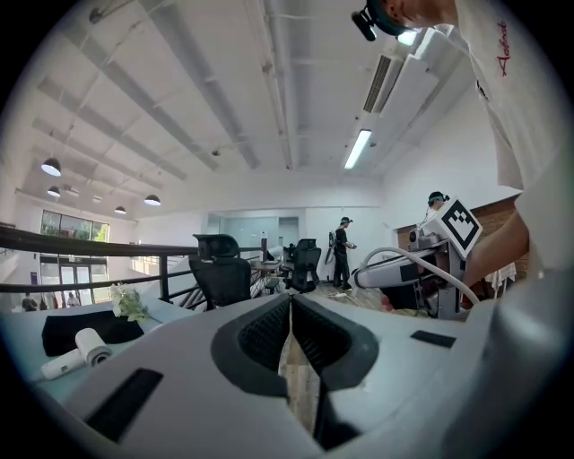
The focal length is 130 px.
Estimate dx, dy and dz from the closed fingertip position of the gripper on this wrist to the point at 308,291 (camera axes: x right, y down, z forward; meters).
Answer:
(0.304, 0.988, 1.948)

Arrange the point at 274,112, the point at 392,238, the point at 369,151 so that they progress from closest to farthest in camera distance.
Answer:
the point at 274,112 < the point at 369,151 < the point at 392,238

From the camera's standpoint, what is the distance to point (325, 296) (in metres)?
2.53

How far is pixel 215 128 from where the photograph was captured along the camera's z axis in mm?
2530

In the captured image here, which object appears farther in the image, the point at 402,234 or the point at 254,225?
the point at 254,225

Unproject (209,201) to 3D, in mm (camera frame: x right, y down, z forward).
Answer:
(-2719, -901, 4147)

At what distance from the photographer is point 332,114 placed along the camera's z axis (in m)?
2.11

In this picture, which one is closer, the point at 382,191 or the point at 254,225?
the point at 382,191

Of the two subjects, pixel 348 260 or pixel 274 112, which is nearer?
pixel 274 112

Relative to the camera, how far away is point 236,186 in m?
4.12

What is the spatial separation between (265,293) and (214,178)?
4065mm

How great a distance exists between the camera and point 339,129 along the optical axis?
2.46 m

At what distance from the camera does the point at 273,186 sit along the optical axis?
399.4cm

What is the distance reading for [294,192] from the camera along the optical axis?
3904mm

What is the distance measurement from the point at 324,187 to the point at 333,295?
9.453 feet

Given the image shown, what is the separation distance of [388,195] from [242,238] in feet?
18.13

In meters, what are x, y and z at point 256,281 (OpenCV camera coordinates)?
(-0.810, 1.323, 3.166)

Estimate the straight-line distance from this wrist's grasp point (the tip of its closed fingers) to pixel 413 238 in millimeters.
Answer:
206

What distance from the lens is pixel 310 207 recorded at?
381.4cm

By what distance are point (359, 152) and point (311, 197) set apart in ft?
5.83

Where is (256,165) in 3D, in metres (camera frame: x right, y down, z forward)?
(-1.069, -2.042, 4.119)

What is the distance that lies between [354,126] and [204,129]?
3422 millimetres

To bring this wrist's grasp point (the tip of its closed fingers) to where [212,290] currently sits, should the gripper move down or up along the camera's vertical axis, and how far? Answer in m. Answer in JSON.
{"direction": "down", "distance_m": 0.427}

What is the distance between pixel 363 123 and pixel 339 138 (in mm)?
828

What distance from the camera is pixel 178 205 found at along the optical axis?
4205mm

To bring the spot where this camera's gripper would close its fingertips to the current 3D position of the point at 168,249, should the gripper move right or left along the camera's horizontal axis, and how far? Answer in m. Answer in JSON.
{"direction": "left", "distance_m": 0.985}

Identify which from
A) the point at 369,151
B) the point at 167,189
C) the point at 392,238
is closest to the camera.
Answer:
the point at 369,151
